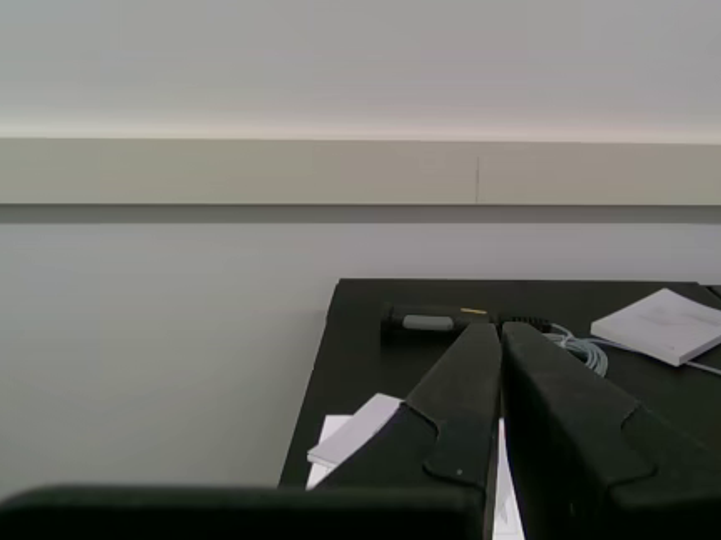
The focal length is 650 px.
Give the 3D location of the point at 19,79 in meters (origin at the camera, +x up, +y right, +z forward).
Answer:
(0.309, -0.545, 1.095)

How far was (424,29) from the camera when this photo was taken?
1.034 metres

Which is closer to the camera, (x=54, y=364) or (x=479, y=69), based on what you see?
(x=479, y=69)

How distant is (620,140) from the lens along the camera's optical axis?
1.092 meters

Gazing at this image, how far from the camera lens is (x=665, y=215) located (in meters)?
1.152

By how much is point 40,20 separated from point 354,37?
0.491 m

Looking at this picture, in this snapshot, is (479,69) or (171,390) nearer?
(479,69)

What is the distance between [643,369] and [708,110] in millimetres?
511

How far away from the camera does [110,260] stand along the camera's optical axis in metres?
1.194

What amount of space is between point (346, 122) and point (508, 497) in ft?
2.211

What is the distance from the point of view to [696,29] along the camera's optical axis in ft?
3.329

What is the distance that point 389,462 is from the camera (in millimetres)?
62

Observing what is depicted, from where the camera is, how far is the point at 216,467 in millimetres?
1333

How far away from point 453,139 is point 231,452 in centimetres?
74.3

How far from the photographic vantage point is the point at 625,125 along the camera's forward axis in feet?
3.551

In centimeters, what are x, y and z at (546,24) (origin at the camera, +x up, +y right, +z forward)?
(40.4, 30.4, 102.3)

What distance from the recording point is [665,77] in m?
1.048

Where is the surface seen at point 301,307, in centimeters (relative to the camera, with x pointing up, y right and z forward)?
(-6.8, -10.5, 121.9)

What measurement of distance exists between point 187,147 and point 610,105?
713 mm

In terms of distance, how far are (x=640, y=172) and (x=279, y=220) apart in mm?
644
